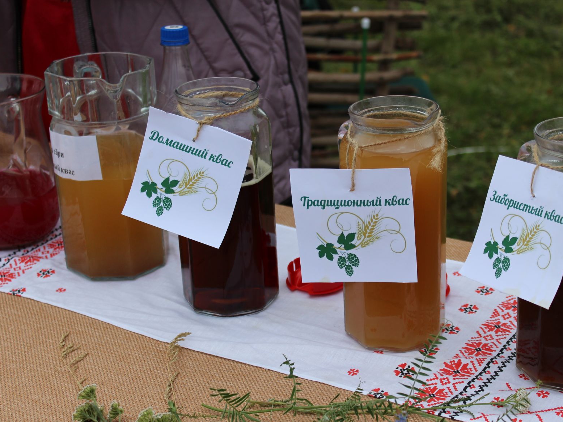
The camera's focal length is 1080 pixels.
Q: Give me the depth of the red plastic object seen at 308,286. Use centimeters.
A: 121.6 cm
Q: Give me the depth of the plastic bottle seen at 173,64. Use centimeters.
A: 125.3 cm
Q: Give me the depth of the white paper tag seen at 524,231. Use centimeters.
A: 98.3 cm
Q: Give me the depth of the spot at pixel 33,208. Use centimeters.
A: 131.4 cm
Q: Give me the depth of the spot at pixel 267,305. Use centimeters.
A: 119.1 cm
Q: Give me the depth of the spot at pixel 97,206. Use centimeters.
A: 121.4 cm
